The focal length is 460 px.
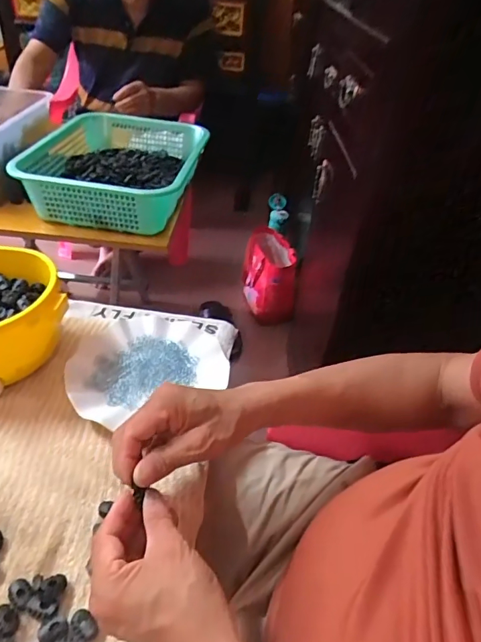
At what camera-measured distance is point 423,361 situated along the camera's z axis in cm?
48.1

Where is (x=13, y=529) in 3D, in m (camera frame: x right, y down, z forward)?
(-0.203, 0.185, 0.405)

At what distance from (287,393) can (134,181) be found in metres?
0.666

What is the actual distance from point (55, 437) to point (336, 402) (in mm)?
292

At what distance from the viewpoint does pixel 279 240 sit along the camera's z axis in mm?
1452

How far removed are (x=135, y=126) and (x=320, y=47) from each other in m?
0.660

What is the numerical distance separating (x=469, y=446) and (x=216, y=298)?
1.388 m

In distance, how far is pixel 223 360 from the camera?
56.6 centimetres

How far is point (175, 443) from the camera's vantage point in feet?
1.240

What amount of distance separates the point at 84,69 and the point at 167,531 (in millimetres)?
1505

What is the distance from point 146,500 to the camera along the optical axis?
0.365 meters

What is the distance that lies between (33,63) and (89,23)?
0.667 ft

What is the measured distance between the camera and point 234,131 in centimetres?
148.9

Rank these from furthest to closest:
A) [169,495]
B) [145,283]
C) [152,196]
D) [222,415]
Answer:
[145,283] → [152,196] → [169,495] → [222,415]

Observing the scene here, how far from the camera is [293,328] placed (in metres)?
1.533

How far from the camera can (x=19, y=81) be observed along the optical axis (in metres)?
1.419

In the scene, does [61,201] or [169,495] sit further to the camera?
[61,201]

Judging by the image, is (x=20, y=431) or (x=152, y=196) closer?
(x=20, y=431)

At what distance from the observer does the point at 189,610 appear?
29.9cm

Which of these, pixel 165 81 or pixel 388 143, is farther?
pixel 165 81

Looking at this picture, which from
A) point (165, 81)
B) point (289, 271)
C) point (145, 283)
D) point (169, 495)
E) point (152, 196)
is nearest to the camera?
point (169, 495)

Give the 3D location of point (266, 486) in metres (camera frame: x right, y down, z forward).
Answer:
(0.030, 0.185, 0.509)

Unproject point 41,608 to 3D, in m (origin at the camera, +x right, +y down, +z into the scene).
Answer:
(-0.154, 0.222, 0.353)
